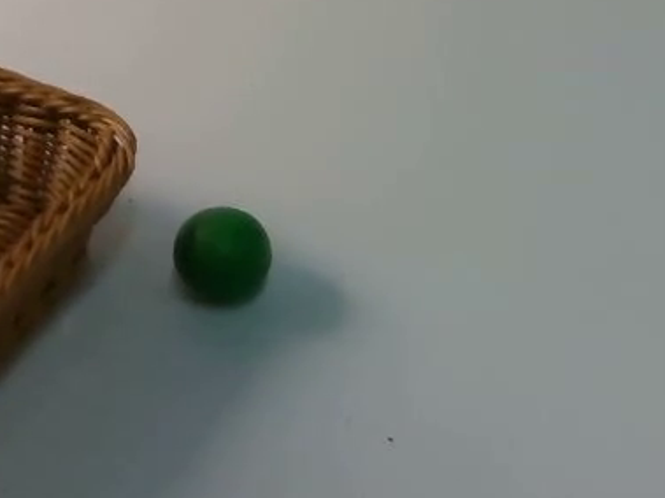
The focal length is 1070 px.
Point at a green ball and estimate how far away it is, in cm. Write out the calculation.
Pixel: (223, 251)
Edge pixels: (174, 256), (271, 256)
Size in pixels = 271 - 174 = 97 px
Actual size ≈ 4.3 cm
Distance from the camera = focal length · actual size / size in pixels = 1070 · 4.3 / 97 = 47.4 cm
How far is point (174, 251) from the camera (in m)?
0.491
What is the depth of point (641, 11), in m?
0.690
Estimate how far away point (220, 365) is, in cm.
48.0
